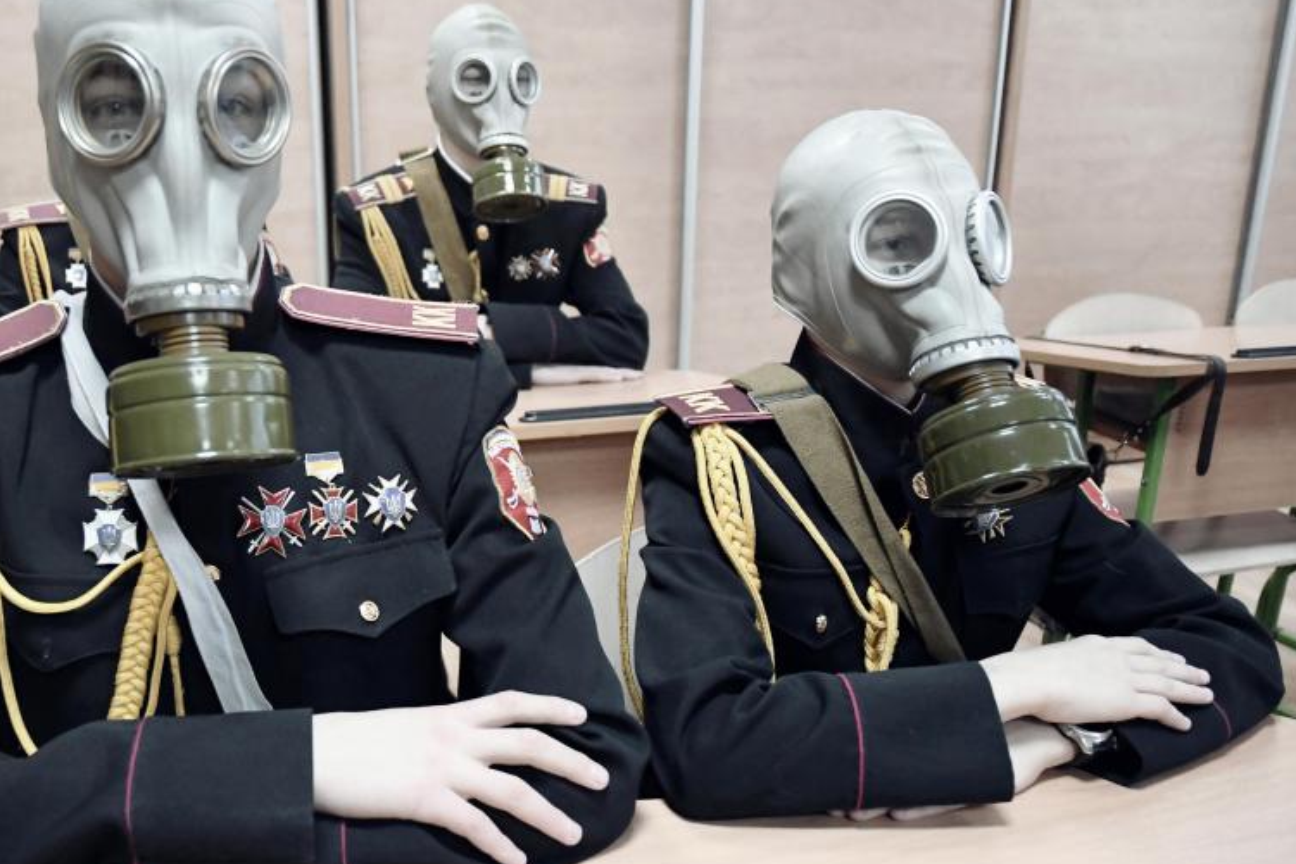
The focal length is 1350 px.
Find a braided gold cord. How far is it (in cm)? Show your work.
Pixel: (140, 638)
Opposite edges: (123, 720), (157, 549)
Span in pixels = sqrt((157 - 123)^2 + (720 - 549)^2) = 174 px
True span: about 12.1 cm
Depth = focal length * true span / span in pixels = 1350 * 12.1 / 174 = 93.9 cm
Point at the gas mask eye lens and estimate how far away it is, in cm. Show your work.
Pixel: (109, 104)
Opposite edges: (102, 45), (118, 164)
Span in pixels = sqrt((118 - 102)^2 + (164 - 45)^2) = 120 px
True span: about 7.6 cm
Depth = focal length * true span / span in pixels = 1350 * 7.6 / 120 = 85.5 cm
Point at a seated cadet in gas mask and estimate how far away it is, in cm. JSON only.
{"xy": [183, 559], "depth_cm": 93.5}
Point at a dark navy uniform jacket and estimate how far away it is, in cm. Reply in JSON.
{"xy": [206, 766], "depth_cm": 82.1}
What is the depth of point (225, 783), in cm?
81.6
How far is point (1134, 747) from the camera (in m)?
1.005
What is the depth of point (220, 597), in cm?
94.5
